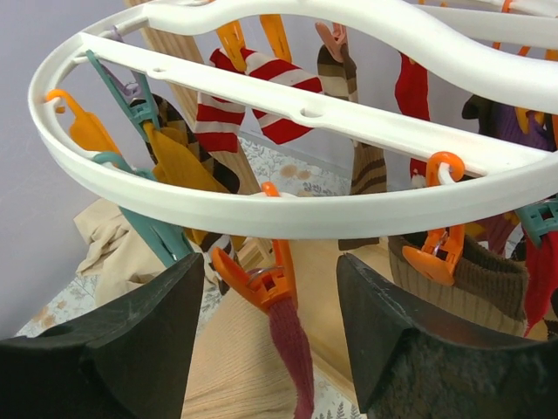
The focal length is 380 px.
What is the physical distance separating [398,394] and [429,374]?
0.74 inches

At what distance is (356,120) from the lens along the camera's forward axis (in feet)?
0.517

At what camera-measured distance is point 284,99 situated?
17.3cm

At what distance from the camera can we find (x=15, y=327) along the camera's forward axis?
786mm

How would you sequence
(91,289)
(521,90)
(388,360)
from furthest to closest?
1. (91,289)
2. (521,90)
3. (388,360)

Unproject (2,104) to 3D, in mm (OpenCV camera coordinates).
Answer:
(-481, -183, 641)

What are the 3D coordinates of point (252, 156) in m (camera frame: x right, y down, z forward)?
(-0.064, -0.126, 0.905)

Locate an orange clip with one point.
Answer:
(270,278)

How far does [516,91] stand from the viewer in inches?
6.44

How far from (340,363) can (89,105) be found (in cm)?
67.8

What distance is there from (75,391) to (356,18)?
20.1 centimetres

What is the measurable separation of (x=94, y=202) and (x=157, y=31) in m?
0.629

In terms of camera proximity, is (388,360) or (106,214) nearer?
(388,360)

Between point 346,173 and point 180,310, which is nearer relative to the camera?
point 180,310

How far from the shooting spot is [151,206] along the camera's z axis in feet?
0.454

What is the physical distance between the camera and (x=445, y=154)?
0.138 m

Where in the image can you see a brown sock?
(473, 278)

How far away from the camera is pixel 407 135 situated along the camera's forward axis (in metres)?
0.147

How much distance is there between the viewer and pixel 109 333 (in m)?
0.069
